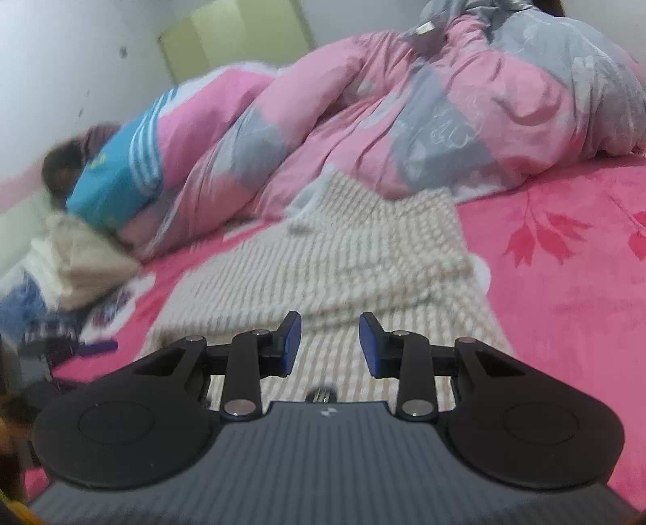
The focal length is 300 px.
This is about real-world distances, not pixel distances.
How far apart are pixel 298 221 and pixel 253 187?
0.681ft

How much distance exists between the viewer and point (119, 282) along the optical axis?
2.043ft

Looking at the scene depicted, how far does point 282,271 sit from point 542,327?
304 mm

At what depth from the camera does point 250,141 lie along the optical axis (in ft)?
1.921

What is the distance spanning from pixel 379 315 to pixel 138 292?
536mm

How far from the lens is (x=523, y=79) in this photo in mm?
348

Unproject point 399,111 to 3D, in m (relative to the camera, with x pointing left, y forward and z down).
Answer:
(-0.133, 0.515, -0.259)

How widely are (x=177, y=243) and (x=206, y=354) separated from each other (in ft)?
2.177

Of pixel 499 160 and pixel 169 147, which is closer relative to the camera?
pixel 499 160

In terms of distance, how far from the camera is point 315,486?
0.038 m

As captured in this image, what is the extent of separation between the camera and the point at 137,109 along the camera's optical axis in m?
1.488

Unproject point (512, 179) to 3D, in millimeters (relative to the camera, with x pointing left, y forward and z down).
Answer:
(-277, 383, -105)

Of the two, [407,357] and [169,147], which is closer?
[407,357]

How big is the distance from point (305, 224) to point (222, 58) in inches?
76.02

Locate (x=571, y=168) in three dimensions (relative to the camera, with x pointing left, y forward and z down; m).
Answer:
(-0.415, 0.377, -0.138)

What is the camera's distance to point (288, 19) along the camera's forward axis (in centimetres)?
156.5

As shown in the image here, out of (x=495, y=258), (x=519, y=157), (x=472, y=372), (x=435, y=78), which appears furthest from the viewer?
(x=435, y=78)

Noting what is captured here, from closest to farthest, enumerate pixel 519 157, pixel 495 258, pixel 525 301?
pixel 525 301 → pixel 495 258 → pixel 519 157

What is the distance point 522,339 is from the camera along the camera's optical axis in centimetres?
20.8

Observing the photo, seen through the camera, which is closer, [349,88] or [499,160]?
[499,160]

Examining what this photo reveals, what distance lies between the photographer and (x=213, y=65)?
5.713 feet

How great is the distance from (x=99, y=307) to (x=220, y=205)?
40.9cm

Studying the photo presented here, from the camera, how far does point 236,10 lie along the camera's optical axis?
1.506 meters
